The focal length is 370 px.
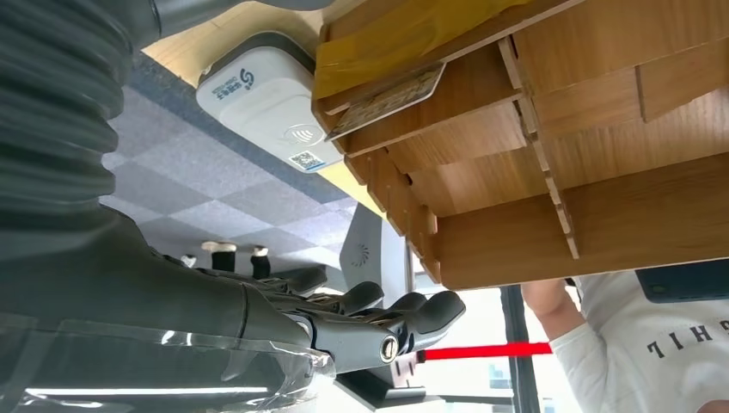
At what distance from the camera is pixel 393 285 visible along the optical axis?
4.701ft

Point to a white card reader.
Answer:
[261,98]

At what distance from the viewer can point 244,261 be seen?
10.375 feet

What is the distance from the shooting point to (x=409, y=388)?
1.27 meters
